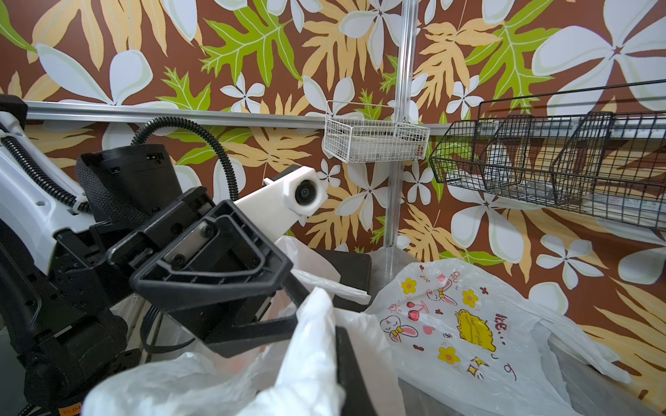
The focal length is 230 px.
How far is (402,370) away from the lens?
15.79 inches

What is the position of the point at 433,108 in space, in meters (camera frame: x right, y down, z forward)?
(0.299, -0.271, 0.684)

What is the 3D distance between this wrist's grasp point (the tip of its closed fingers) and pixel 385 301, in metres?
0.487

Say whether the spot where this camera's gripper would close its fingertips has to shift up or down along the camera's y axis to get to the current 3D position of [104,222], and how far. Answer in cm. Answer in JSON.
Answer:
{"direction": "up", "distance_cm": 3.9}

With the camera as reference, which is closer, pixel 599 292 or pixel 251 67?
pixel 599 292

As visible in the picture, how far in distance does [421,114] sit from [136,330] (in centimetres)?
88.8

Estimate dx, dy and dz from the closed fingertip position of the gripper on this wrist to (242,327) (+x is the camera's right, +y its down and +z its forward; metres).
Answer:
(-0.052, 0.014, 0.040)

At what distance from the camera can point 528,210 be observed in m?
0.504

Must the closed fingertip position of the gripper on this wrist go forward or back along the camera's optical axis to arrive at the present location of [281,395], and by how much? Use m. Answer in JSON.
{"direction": "back", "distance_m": 0.031}

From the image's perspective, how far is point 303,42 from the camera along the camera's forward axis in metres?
0.611

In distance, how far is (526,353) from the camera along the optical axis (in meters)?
0.414

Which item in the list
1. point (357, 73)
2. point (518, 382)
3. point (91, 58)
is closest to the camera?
point (518, 382)

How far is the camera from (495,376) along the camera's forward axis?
38.5 centimetres

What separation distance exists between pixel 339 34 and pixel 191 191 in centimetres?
66.9

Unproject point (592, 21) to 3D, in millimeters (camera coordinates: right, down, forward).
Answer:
(431, -286, 384)

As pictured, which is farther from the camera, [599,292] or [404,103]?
[404,103]

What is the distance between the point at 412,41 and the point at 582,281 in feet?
2.311

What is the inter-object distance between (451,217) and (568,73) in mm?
368

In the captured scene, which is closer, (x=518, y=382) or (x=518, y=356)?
(x=518, y=382)

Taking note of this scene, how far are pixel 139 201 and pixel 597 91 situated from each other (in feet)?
2.141

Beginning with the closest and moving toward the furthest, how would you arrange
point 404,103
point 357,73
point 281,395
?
point 281,395 → point 357,73 → point 404,103

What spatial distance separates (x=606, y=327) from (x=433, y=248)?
1.242ft

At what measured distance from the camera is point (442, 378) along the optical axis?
38.7cm

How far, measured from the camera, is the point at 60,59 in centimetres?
43.4

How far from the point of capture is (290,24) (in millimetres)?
588

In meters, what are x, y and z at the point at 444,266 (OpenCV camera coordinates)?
(0.289, 0.141, 0.600)

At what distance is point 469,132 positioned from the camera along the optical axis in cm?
57.2
